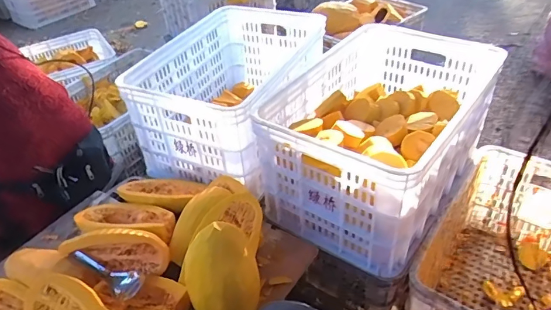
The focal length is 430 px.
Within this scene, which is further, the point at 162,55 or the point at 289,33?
the point at 289,33

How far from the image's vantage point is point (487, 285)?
3.785 ft

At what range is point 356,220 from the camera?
84.6cm

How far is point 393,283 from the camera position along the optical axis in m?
0.89

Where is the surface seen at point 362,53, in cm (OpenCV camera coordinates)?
(23.4, -27.3, 117.4)

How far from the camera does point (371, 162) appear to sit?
0.73 meters

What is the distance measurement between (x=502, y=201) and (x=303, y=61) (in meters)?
0.68

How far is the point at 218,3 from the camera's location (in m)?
1.53

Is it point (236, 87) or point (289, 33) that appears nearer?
point (289, 33)

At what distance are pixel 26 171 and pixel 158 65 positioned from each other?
0.43m

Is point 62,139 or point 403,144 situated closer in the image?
point 403,144

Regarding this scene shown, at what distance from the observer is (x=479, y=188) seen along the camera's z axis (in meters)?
1.24

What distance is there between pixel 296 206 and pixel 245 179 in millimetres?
172

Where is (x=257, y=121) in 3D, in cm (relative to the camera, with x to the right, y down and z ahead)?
(-3.6, -6.5, 84.9)

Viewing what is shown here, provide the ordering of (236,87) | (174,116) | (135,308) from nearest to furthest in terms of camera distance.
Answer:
1. (135,308)
2. (174,116)
3. (236,87)

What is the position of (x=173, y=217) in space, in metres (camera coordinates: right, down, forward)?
(-0.231, 0.140, 0.971)

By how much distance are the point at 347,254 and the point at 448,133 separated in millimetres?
322

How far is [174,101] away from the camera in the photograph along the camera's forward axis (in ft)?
3.10

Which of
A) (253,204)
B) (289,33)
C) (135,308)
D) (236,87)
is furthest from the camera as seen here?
(236,87)

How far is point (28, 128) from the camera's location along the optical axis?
41.16 inches

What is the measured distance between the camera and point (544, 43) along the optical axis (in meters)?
2.04

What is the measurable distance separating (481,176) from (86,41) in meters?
1.71

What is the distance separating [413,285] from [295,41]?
79.2 cm
